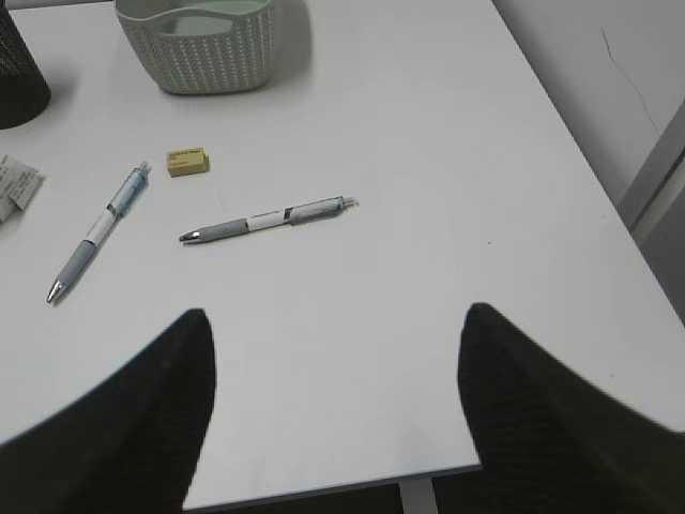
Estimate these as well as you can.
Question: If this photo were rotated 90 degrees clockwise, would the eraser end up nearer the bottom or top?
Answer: Top.

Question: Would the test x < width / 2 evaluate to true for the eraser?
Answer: Yes.

